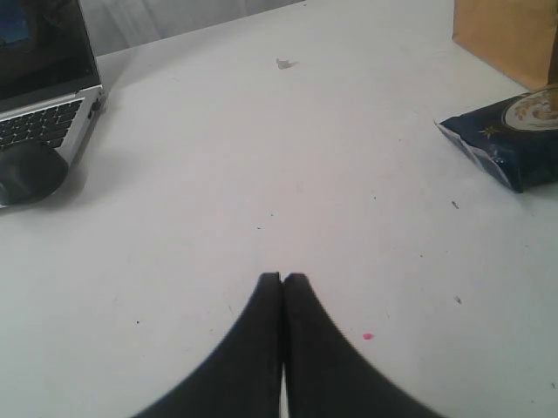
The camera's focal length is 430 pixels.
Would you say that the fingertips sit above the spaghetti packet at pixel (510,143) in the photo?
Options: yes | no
no

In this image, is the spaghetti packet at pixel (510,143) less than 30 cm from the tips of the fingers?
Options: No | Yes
Yes

